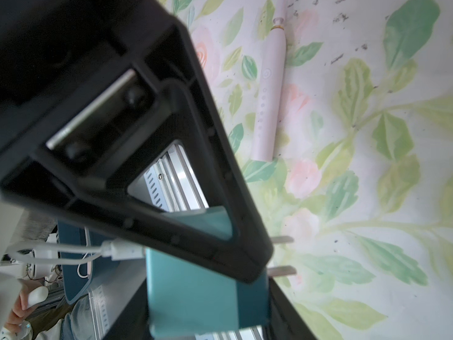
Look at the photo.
Query: How far in front of the end effector tip, along its axis, is the slim pale-pink electric toothbrush at [268, 92]?
Result: 17.2 centimetres
Query: Can you confirm the slim pale-pink electric toothbrush at [268, 92] lies to the right of the end effector?
Result: Yes
Query: How far laterally do the gripper fingers have to travel to be aligned with the teal plug adapter at [193, 290]?
Result: 0.6 centimetres left
Query: How far up or down in the gripper frame must the TCP shift to be aligned with the slim pale-pink electric toothbrush at [268, 92]?
Result: 5.2 centimetres up
